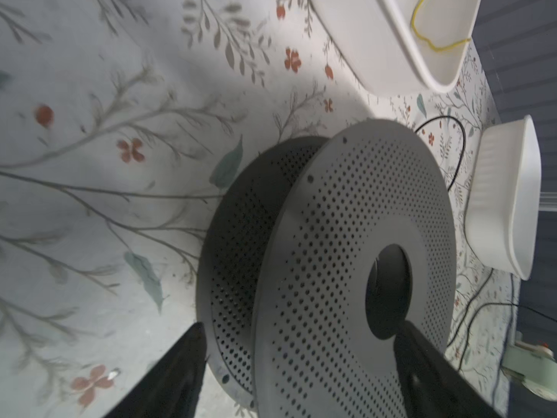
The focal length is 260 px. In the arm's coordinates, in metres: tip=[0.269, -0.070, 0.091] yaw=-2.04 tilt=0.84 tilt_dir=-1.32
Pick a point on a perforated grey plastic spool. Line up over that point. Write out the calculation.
Perforated grey plastic spool: pixel (330, 257)
Where the gripper would land: (277, 325)
Offset right in the image ~ 0.031 m
Offset up in the image ~ 0.021 m
Image right, in the arm's axes = (cos(yaw), sin(yaw)) = (cos(-2.04), sin(-2.04)) = (-0.452, -0.892)
Image up, in the arm's axes = (-sin(yaw), cos(yaw)) = (0.892, -0.452)
Move = offset right * image right + offset up * image up = 0.031 * (-0.452, -0.892) + 0.021 * (0.892, -0.452) = (0.005, -0.037) m
New position = tip + move = (0.269, -0.070) + (0.005, -0.037) = (0.274, -0.107) m
Distance to move = sqrt(0.005**2 + (-0.037)**2) = 0.037 m
Already lined up (within 0.02 m)? 0.037 >= 0.02, so no
